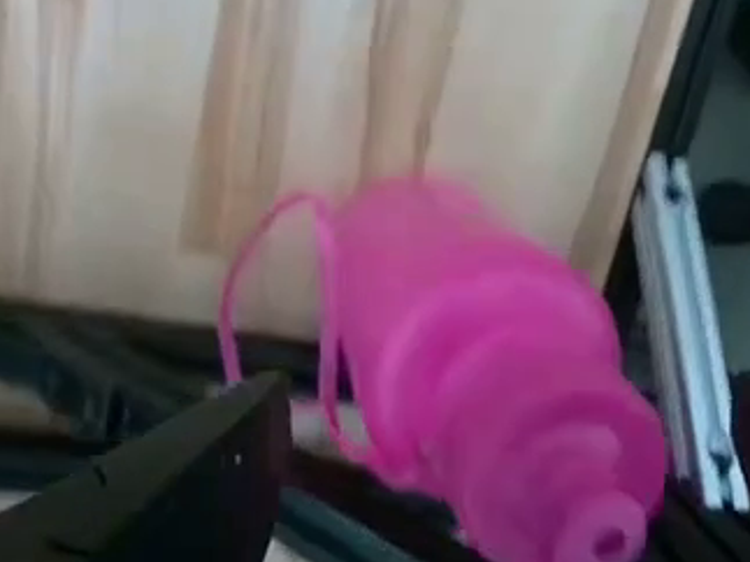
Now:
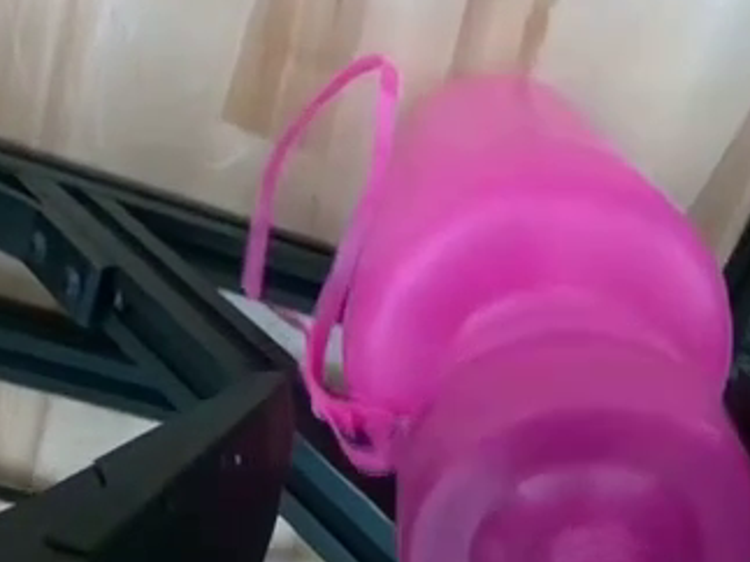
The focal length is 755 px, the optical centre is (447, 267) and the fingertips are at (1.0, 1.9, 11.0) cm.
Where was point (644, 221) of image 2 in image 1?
[546, 280]
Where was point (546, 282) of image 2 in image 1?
[493, 331]
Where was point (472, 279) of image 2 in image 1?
[442, 344]
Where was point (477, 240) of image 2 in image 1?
[437, 318]
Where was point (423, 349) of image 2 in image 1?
[421, 401]
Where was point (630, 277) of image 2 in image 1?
[547, 316]
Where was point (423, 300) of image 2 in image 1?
[412, 367]
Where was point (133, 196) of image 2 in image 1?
[112, 323]
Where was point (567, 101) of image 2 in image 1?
[456, 190]
